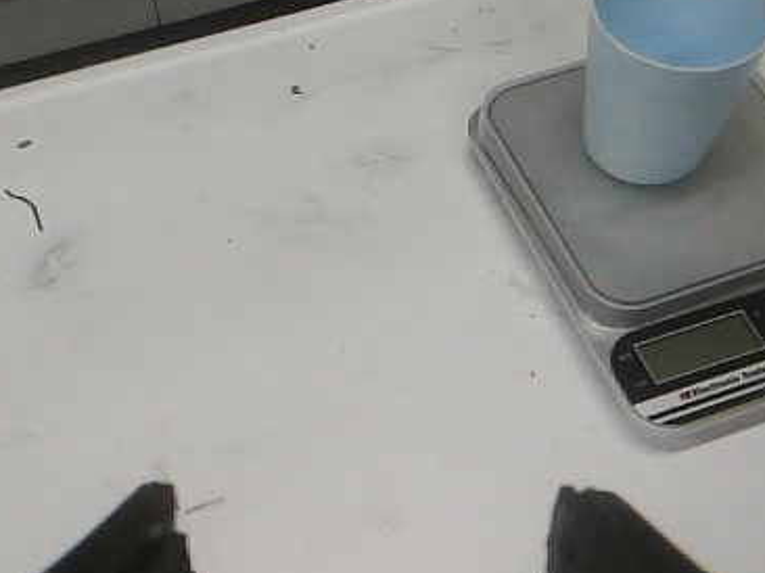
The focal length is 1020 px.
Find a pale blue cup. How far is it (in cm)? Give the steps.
Position in the image: (682, 19)
Edges: (589, 26), (737, 100)
Size in the image = √((737 − 589)² + (100 − 26)²) = 165 px
True size ≈ 6.9 cm
Depth = focal length × true size ÷ size in the image = 1020 × 6.9 ÷ 165 = 42.7 cm
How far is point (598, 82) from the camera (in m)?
0.439
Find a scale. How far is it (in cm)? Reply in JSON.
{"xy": [728, 298], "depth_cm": 45.9}
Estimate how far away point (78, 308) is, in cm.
48.5
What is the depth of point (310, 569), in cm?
41.3
